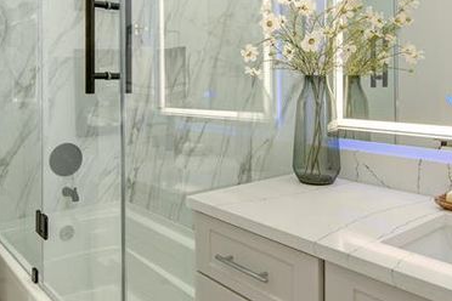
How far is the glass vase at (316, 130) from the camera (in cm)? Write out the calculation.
Edges: (316, 75), (316, 185)
Physical size ≈ 38.9 cm
Apparent size = 185 - 75 = 110 px
Focal length ≈ 440 px
Depth = focal length · physical size / apparent size = 440 · 38.9 / 110 = 155.6 cm
